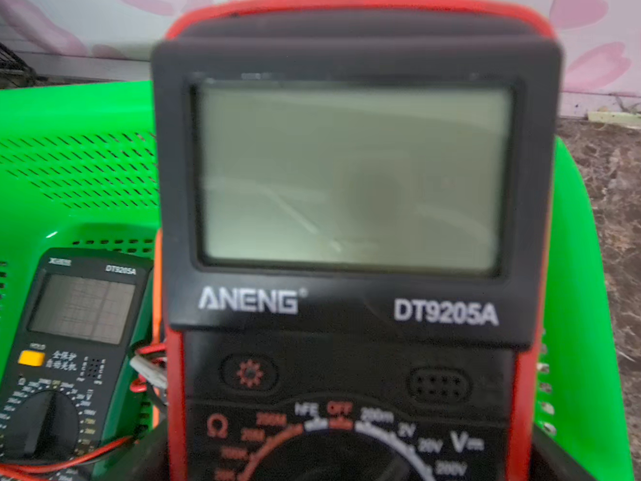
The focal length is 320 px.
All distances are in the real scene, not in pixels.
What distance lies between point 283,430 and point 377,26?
70 mm

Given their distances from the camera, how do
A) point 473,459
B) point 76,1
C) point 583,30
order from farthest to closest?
point 76,1 → point 583,30 → point 473,459

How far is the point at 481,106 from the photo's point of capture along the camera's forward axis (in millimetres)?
53

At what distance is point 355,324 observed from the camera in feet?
0.190

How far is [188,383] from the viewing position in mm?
63

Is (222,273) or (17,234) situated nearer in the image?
(222,273)

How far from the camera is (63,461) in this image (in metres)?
0.189

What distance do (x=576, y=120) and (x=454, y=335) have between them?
0.257 m

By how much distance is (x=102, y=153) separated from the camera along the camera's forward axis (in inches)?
7.55

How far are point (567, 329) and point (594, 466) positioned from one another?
45 millimetres

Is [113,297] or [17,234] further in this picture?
[17,234]

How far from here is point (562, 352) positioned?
0.397ft

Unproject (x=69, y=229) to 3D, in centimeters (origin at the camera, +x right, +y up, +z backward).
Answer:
(-18.7, 0.7, -25.9)

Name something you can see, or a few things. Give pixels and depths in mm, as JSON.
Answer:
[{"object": "red-cased rectangular ANENG multimeter", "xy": [351, 183], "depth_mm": 57}, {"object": "bright green perforated plastic basket", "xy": [11, 122], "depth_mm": 176}]

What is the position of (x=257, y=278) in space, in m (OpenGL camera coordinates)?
(-0.011, -0.006, -0.060)

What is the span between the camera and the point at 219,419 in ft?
0.203

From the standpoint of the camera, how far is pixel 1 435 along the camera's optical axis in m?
0.199

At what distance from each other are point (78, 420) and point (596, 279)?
270mm
